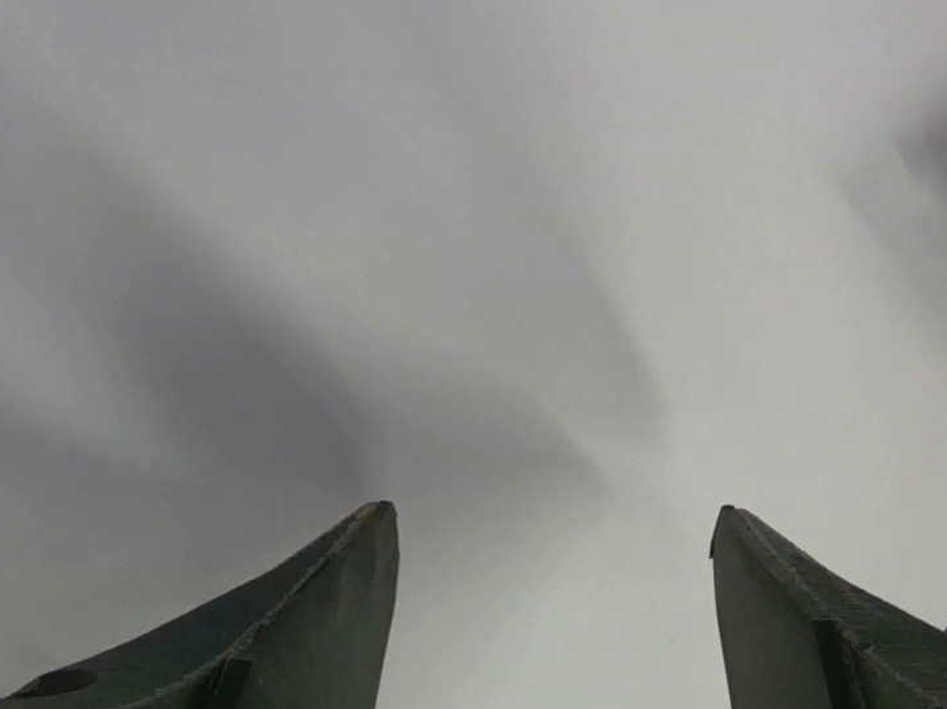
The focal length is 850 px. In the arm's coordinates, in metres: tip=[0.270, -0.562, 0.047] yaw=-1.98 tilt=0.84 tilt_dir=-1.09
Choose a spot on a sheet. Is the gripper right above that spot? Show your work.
Sheet: pixel (230, 235)
Spot straight below the gripper: (479, 486)
Error right in the picture ≈ -0.045 m
Error up in the picture ≈ 0.050 m
Picture right, in the arm's axes = (cos(yaw), sin(yaw)) = (cos(-1.98), sin(-1.98)) = (-0.398, -0.917)
Picture up, in the arm's axes = (-sin(yaw), cos(yaw)) = (0.917, -0.398)
Move = error right · picture right + error up · picture up = -0.045 · (-0.398, -0.917) + 0.050 · (0.917, -0.398) = (0.064, 0.021) m
Target = tip + move = (0.270, -0.562) + (0.064, 0.021) = (0.334, -0.541) m
Length of the move = √(0.064² + 0.021²) = 0.067 m
Lined up (within 0.02 m)? 0.067 ≥ 0.02, so no
